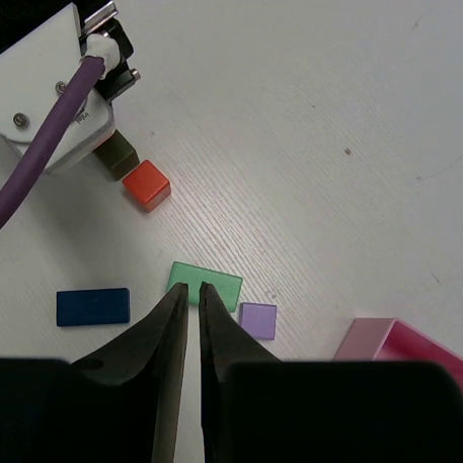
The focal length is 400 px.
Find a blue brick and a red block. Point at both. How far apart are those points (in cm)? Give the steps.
Blue brick: at (101, 306), depth ≈ 33.4 cm
Red block: at (148, 186), depth ≈ 33.6 cm
Difference across the image ≈ 10.8 cm
Depth difference = 33.6 - 33.4 = 0.2 cm
Straight-line distance = √(difference across the image² + depth difference²) = √(10.8² + 0.2²) = 10.8 cm
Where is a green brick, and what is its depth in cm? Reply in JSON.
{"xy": [227, 284], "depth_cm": 32.6}
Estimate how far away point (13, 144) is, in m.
0.153
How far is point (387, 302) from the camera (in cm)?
36.0
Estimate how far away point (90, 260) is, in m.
0.353
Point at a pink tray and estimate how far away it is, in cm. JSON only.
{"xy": [374, 338], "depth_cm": 29.7}
